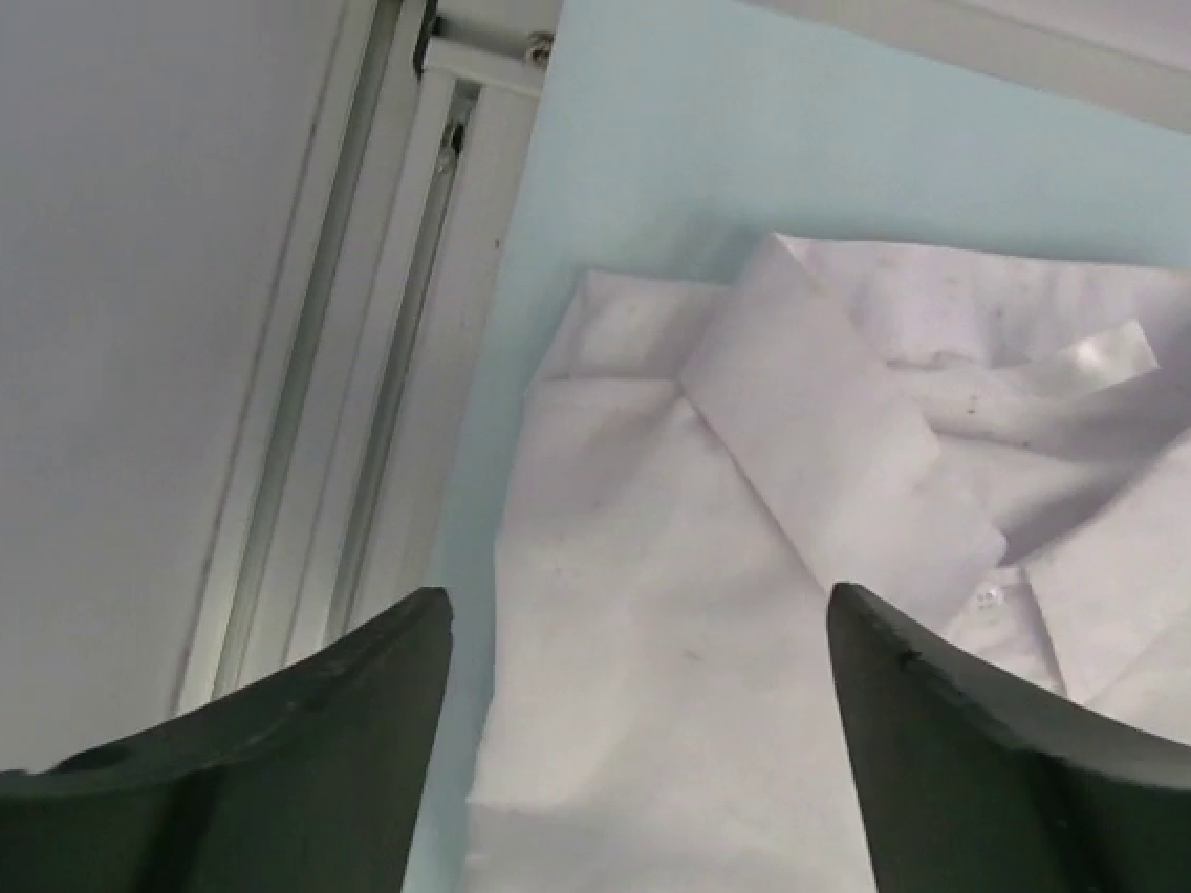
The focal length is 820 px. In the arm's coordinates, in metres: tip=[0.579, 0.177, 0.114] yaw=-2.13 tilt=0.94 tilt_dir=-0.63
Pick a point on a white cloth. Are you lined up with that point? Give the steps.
White cloth: pixel (1047, 453)
Going straight down, the gripper lands at: (612, 586)
Gap right in the picture ≈ 0.134 m
Gap up in the picture ≈ 0.039 m
Picture right, in the arm's axes = (cos(yaw), sin(yaw)) = (cos(-2.13), sin(-2.13)) = (-0.531, -0.848)
Picture up, in the arm's axes = (-sin(yaw), cos(yaw)) = (0.848, -0.531)
Move = gap right × picture right + gap up × picture up = 0.134 × (-0.531, -0.848) + 0.039 × (0.848, -0.531) = (-0.038, -0.134) m
New position = tip + move = (0.579, 0.177) + (-0.038, -0.134) = (0.541, 0.043) m
Length of the move = √((-0.038)² + (-0.134)²) = 0.139 m
Lined up (within 0.02 m)? 0.139 ≥ 0.02, so no
